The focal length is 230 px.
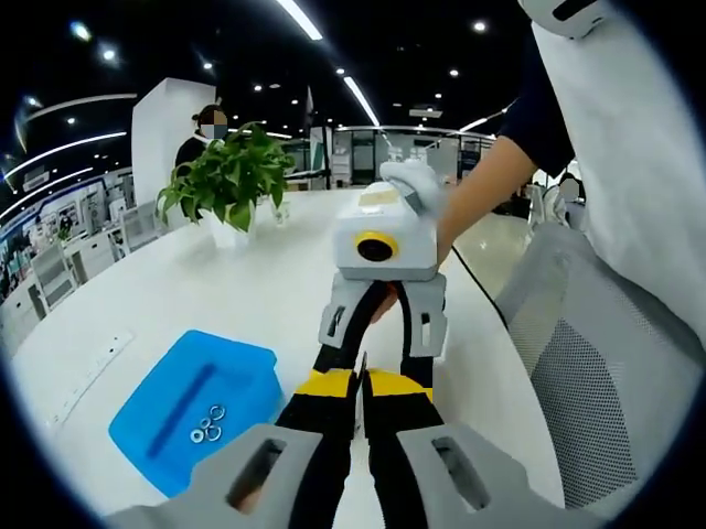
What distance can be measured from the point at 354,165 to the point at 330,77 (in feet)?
7.751

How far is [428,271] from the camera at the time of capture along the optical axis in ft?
0.528

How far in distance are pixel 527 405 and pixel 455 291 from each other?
237mm

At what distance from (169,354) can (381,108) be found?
19.444 feet

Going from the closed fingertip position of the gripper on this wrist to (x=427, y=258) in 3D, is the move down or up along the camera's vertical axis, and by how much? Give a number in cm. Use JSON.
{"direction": "up", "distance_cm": 6.3}

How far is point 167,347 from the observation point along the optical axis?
23.5 cm

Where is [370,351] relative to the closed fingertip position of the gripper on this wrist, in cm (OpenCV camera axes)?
(1.1, 4.3, 14.6)

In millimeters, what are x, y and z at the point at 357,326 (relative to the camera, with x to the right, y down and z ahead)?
(0, 48, 175)

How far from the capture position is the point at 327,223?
78.9 centimetres

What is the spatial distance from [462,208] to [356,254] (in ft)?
0.462

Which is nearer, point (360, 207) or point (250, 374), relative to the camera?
point (360, 207)

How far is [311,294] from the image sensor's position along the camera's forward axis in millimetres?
378

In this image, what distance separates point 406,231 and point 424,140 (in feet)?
19.745

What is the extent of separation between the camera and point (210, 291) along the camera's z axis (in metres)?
0.380

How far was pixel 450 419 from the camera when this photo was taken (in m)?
0.168

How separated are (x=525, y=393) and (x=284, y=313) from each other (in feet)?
1.103

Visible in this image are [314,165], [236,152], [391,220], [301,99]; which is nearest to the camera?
[391,220]

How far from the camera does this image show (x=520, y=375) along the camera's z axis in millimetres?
197

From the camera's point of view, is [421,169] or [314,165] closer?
[421,169]

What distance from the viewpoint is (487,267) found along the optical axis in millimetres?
2415

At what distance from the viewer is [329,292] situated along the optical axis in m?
0.383

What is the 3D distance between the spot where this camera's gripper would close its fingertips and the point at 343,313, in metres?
0.070

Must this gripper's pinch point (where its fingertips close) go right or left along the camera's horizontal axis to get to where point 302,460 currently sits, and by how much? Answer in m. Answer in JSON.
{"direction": "left", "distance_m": 0.017}

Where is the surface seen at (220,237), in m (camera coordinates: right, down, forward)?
(-0.391, -0.078, 0.578)

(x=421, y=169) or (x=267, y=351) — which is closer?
(x=421, y=169)

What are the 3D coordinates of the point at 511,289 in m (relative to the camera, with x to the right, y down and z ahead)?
(0.246, 0.039, 0.314)

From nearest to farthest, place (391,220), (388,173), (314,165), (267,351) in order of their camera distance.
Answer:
1. (391,220)
2. (388,173)
3. (267,351)
4. (314,165)
